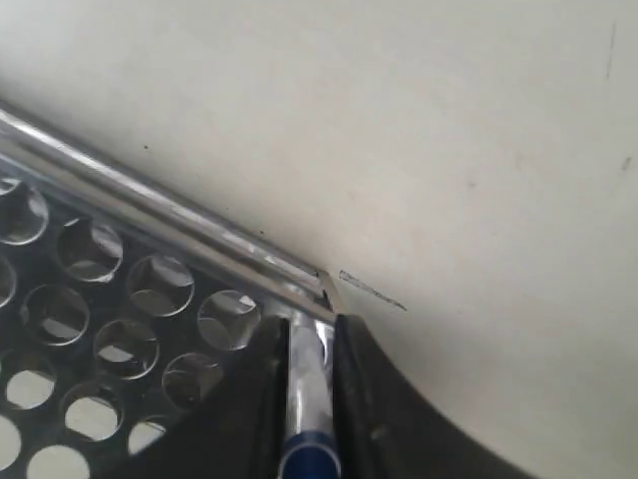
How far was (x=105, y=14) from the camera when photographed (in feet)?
0.760

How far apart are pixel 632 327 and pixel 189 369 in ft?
0.813

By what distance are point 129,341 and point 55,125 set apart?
4.99 inches

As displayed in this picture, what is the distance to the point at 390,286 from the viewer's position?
27.2 cm

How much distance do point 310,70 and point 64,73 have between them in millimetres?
117

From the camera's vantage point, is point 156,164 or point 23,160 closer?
point 23,160

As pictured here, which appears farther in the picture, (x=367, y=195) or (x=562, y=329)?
(x=562, y=329)

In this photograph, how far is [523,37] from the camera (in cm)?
25.2

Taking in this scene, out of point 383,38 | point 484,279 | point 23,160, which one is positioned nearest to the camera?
point 23,160

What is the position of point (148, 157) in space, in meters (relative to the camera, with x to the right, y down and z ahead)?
(-0.085, -0.041, 0.248)

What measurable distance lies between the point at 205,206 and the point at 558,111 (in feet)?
0.620

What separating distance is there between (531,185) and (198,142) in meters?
0.175

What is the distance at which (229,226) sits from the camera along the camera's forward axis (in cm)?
25.4

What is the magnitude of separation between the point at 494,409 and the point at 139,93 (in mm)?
254

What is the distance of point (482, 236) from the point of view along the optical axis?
0.271 m

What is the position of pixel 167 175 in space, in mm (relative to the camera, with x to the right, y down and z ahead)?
(-76, -32, 251)

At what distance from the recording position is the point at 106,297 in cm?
17.2

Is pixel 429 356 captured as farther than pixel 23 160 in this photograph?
Yes

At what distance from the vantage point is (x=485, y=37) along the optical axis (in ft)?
0.821

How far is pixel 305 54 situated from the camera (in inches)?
9.62

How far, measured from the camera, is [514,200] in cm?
26.9

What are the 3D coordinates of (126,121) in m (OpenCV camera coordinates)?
(-0.094, -0.058, 0.244)

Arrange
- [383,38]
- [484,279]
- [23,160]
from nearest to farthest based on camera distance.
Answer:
[23,160] < [383,38] < [484,279]
